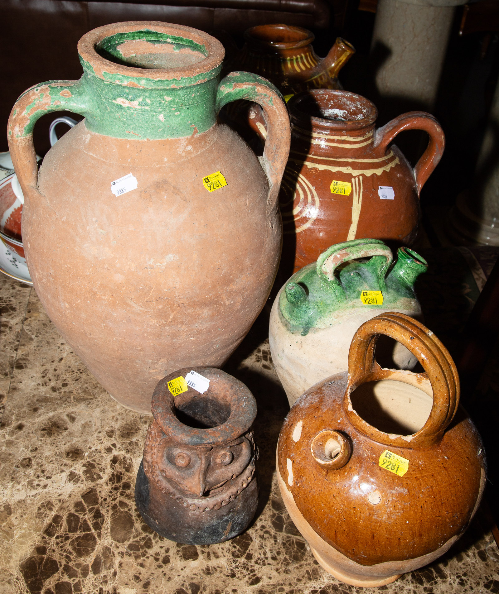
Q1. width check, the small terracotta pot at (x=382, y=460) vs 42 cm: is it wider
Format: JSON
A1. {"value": false}

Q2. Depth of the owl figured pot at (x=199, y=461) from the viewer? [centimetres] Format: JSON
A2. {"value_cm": 72.7}

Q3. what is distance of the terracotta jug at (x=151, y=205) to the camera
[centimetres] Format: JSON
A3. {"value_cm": 72.5}

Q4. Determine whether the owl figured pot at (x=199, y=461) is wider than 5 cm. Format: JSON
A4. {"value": true}

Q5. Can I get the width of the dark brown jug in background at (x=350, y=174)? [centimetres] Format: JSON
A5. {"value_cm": 23.5}

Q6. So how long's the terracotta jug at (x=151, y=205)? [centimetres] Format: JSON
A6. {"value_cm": 36.5}

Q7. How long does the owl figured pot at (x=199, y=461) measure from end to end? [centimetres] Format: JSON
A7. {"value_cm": 16.8}

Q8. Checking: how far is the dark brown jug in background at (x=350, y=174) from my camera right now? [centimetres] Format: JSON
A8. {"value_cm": 94.7}

